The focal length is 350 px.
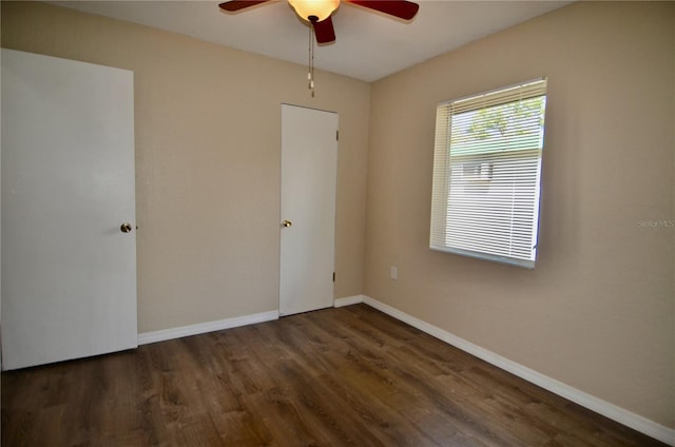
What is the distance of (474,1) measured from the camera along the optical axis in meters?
2.20

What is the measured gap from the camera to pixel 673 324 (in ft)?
5.92

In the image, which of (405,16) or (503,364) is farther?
(503,364)

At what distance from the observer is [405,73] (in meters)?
3.41

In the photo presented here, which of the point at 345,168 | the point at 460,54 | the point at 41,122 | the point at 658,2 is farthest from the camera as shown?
the point at 345,168

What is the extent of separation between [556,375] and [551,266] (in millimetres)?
715

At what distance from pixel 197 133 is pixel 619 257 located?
10.2ft

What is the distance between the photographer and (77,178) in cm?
242

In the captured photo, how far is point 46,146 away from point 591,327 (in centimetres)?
366

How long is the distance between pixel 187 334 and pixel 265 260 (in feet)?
3.02

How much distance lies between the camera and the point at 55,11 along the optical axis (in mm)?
2404

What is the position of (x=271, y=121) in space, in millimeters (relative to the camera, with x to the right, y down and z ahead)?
(-622, -961, 3293)

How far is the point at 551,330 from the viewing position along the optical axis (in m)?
2.30

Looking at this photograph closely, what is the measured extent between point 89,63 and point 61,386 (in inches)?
85.0

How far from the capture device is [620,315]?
1.99 m

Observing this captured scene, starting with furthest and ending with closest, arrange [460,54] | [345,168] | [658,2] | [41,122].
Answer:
[345,168] > [460,54] > [41,122] > [658,2]

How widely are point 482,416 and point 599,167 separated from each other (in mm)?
1618

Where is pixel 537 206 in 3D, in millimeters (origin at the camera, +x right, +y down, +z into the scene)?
(1305, -114, 2277)

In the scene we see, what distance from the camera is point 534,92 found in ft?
7.47

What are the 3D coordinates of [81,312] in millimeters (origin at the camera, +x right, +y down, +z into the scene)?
(-1831, 638, 2496)

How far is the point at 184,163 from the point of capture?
291cm

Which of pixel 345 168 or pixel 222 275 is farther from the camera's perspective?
pixel 345 168

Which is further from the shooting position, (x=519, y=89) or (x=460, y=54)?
(x=460, y=54)
